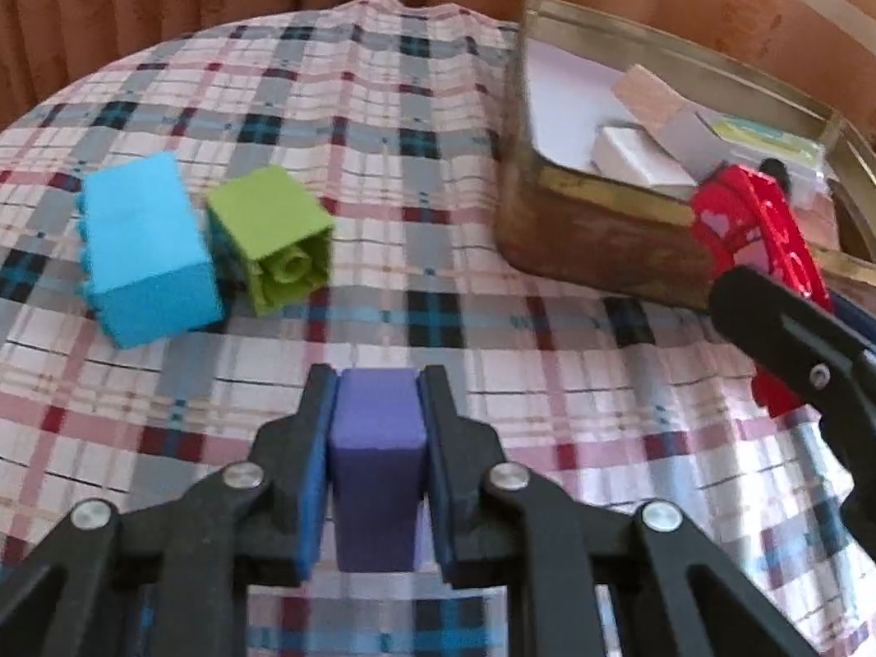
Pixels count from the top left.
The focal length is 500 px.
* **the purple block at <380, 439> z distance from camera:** 8.8 centimetres
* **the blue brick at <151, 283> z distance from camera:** 14.1 centimetres
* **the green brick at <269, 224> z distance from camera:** 15.9 centimetres
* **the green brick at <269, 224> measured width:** 3.4 centimetres
